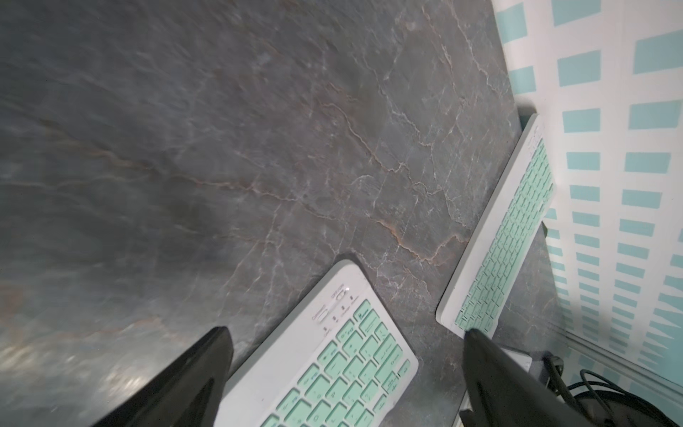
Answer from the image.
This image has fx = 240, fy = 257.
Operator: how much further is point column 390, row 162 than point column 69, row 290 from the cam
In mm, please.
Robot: 77 millimeters
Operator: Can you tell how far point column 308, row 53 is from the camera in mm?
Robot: 120 millimeters
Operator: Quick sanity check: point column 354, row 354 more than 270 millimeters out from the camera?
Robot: no
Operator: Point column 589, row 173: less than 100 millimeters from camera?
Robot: no
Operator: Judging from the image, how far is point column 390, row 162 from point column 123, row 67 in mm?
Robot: 137 millimeters
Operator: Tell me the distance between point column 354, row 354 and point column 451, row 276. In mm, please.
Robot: 124 millimeters
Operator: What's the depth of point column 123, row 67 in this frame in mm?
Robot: 84 millimeters
